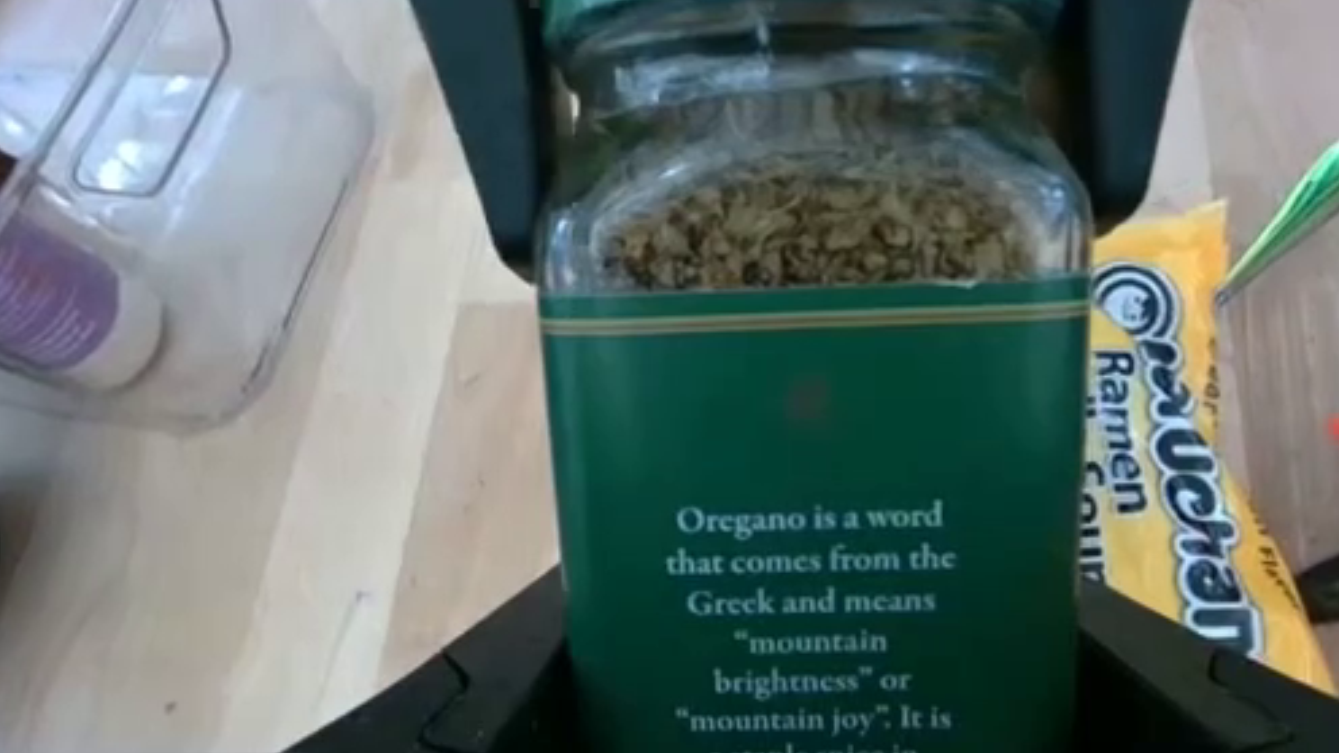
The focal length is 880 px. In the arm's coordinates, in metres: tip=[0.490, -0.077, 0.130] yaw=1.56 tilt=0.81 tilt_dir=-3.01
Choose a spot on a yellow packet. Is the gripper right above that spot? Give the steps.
Yellow packet: at (1178, 546)
Where the gripper would land: (789, 568)
Error right in the picture ~ 0.075 m
Error up in the picture ~ 0.022 m
Picture right, in the arm's axes = (cos(yaw), sin(yaw)) = (cos(1.56), sin(1.56)) = (0.011, 1.000)
Picture up, in the arm's axes = (-sin(yaw), cos(yaw)) = (-1.000, 0.011)
Move = error right * picture right + error up * picture up = 0.075 * (0.011, 1.000) + 0.022 * (-1.000, 0.011) = (-0.021, 0.075) m
New position = tip + move = (0.490, -0.077) + (-0.021, 0.075) = (0.469, -0.002) m
Length of the move = sqrt((-0.021)**2 + 0.075**2) = 0.078 m
Lined up (within 0.02 m)? 0.078 >= 0.02, so no
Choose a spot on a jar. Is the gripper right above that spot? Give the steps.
Jar: at (819, 217)
Where the gripper would land: (789, 568)
Error right in the picture ~ 0.007 m
Error up in the picture ~ 0.008 m
Picture right, in the arm's axes = (cos(yaw), sin(yaw)) = (cos(1.56), sin(1.56)) = (0.011, 1.000)
Picture up, in the arm's axes = (-sin(yaw), cos(yaw)) = (-1.000, 0.011)
Move = error right * picture right + error up * picture up = 0.007 * (0.011, 1.000) + 0.008 * (-1.000, 0.011) = (-0.008, 0.007) m
New position = tip + move = (0.490, -0.077) + (-0.008, 0.007) = (0.482, -0.070) m
Length of the move = sqrt((-0.008)**2 + 0.007**2) = 0.011 m
Lined up (within 0.02 m)? 0.011 < 0.02, so yes
